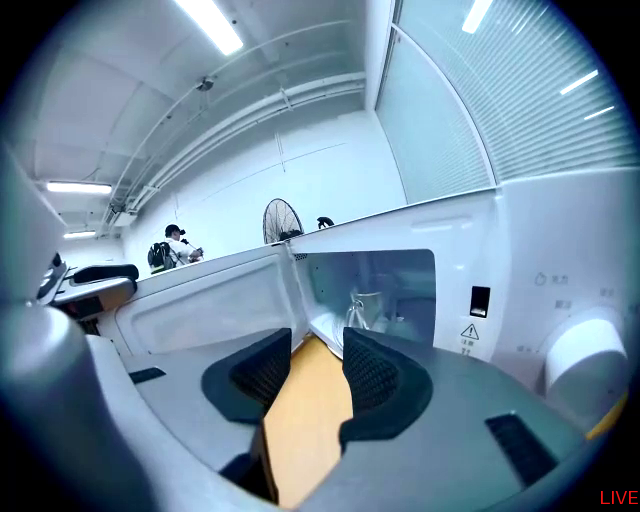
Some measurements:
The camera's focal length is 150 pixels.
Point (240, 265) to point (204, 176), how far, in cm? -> 281.9 cm
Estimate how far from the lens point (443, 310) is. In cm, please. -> 8.5 cm
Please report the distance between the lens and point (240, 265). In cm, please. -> 24.6 cm
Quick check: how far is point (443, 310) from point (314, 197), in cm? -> 185.2 cm
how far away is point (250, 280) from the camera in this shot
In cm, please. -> 26.1 cm
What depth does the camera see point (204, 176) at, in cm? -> 203.0 cm
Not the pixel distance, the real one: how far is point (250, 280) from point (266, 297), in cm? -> 4.9 cm
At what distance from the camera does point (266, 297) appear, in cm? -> 28.5 cm
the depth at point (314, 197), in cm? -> 178.9 cm
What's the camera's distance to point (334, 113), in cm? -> 160.4 cm
